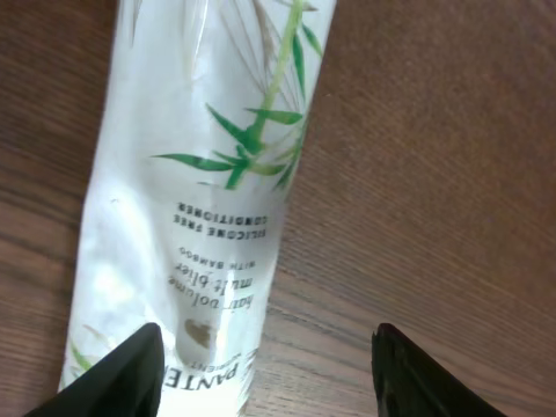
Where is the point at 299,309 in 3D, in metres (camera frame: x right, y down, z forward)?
(0.009, 0.041, 0.154)

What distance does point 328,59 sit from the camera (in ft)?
0.43

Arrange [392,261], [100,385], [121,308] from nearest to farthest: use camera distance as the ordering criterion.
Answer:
[100,385] → [121,308] → [392,261]

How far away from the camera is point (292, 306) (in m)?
0.15

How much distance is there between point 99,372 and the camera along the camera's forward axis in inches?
2.66

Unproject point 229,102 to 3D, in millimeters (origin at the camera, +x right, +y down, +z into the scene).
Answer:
(-10, -23, 80)

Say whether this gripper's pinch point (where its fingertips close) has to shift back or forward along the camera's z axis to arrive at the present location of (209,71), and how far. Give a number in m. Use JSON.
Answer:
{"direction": "back", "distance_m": 0.017}

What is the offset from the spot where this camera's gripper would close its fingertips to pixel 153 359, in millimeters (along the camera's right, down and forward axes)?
(-25, 2, -7)

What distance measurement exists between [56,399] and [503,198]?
7.48 inches

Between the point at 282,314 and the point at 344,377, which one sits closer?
the point at 282,314

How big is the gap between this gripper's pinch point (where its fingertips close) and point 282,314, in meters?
0.06

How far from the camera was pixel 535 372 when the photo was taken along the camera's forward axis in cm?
22.8

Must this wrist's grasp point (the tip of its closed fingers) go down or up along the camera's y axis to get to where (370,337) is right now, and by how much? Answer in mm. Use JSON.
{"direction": "down", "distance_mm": 24}

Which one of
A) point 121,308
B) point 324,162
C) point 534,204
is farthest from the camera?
point 534,204

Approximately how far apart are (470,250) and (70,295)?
171 millimetres

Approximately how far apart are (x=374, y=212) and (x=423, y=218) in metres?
0.03

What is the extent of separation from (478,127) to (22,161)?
0.17 metres

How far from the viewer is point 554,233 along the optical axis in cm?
20.1

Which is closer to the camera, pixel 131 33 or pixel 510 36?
pixel 131 33

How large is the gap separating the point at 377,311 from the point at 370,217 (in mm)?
45

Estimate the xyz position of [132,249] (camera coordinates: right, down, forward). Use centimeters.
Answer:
(-3.8, 1.1, 9.6)

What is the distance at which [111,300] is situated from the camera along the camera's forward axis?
10.2 centimetres

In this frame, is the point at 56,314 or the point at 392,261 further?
the point at 392,261

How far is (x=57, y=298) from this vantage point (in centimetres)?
11.8

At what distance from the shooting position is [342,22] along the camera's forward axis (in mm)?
130

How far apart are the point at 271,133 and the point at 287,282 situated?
0.08 m

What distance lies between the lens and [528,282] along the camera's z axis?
20.4cm
